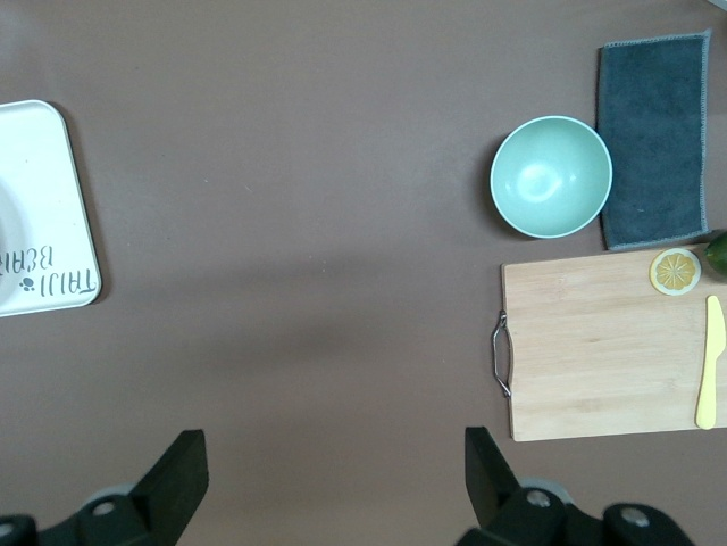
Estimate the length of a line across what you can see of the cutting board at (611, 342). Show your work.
Actual span ≈ 23.8 cm
Edges: (511, 350), (704, 336)
Apparent span = √((704 - 511)² + (350 - 336)²) = 194 px
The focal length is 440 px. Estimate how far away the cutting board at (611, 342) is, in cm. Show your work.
Depth = focal length · actual span / apparent span = 440 · 23.8 / 194 = 54.0 cm
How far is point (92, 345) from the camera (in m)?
0.599
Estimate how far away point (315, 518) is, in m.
0.619
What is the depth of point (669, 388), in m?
0.555
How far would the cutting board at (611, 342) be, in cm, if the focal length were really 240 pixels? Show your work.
Depth = focal length · actual span / apparent span = 240 · 23.8 / 194 = 29.4 cm
